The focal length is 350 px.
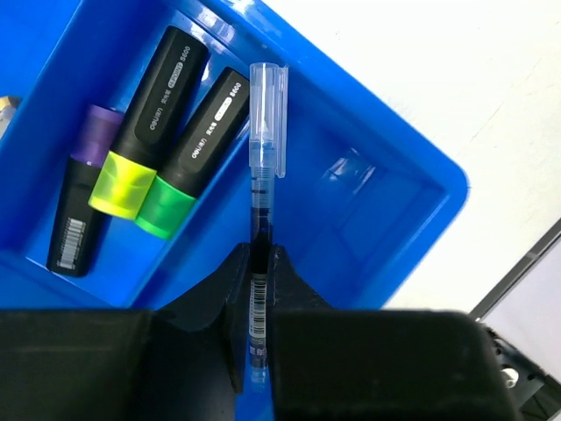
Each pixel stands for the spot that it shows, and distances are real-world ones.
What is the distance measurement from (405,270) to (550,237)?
17.3 cm

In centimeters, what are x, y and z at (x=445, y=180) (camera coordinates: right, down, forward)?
(7.1, -1.4, 14.2)

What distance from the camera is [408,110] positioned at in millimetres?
217

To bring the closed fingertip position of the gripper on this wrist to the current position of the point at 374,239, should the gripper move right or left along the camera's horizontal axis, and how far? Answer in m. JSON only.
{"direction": "right", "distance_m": 0.057}

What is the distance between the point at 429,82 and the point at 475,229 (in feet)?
0.354

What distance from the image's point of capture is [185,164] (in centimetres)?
19.4

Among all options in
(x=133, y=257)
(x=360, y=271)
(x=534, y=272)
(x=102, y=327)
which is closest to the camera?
(x=102, y=327)

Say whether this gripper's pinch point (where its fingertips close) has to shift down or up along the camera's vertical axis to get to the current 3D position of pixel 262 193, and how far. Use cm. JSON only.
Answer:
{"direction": "up", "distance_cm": 2.5}

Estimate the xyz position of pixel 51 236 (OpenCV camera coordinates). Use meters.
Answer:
(-0.141, 0.014, 0.216)

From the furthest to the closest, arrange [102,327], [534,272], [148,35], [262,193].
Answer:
1. [534,272]
2. [148,35]
3. [262,193]
4. [102,327]

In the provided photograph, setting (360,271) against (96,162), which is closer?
(360,271)

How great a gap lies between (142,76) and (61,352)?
0.600 feet

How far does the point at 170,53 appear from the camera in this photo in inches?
7.07

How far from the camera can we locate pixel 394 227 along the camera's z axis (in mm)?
166

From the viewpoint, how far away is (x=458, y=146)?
0.225 metres

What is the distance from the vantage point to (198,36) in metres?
0.193

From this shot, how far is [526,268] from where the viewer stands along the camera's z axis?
0.828 ft

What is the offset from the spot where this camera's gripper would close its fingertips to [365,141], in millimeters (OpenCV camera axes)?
(51, -53, 21)

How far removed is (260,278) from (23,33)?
190 mm

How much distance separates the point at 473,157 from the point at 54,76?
24.4cm

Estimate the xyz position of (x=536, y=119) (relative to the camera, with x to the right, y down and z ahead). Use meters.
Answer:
(0.174, -0.062, 0.225)

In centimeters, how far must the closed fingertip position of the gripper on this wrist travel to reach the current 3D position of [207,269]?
9.2

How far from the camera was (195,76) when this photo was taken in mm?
191

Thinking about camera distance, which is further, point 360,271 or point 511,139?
point 511,139

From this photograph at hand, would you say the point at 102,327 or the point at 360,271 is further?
the point at 360,271

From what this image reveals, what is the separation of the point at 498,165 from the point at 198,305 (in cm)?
23.2

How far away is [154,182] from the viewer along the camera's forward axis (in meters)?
0.197
